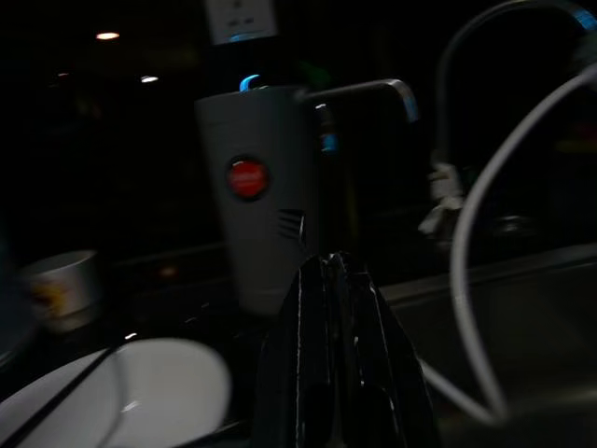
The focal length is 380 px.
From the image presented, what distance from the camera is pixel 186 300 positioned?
479 millimetres

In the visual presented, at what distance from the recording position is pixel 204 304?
1.514ft

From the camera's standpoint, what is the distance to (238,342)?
37.1 cm

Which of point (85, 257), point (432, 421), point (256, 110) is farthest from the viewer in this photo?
point (85, 257)

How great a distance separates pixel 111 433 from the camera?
0.243 meters

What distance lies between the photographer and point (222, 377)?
0.249 m

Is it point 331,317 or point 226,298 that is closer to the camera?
point 331,317

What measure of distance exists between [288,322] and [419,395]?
28 mm

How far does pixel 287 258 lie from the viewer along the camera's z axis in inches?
15.59

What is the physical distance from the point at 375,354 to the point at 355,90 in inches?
12.14

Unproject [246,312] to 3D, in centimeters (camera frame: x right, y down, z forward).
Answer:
(-6.0, 10.1, 42.1)

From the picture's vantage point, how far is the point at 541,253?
19.64 inches

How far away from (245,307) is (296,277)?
0.342 metres

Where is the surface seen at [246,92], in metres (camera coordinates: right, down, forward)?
(-0.050, -0.120, 0.355)

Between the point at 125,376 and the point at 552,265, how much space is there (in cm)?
49.6

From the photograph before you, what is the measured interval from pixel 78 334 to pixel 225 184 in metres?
0.240

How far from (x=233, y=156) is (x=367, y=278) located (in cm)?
30.4

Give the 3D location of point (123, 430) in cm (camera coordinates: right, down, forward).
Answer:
(-11.6, 13.7, 24.6)

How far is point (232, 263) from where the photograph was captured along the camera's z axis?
0.412 metres

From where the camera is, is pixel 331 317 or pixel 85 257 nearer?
pixel 331 317

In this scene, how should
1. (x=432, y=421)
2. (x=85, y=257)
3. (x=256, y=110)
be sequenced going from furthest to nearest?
(x=85, y=257), (x=256, y=110), (x=432, y=421)

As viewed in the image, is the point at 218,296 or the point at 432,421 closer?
the point at 432,421

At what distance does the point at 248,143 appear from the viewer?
0.363m
